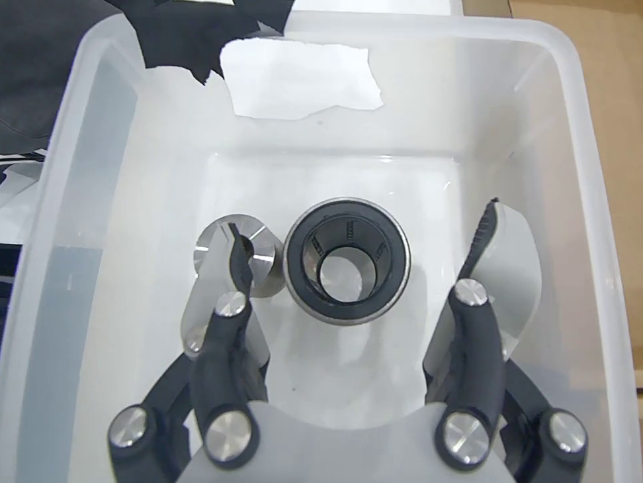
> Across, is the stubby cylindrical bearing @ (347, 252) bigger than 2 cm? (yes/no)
Yes
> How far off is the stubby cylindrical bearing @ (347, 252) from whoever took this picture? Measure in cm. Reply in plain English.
Somewhere near 19.7 cm.
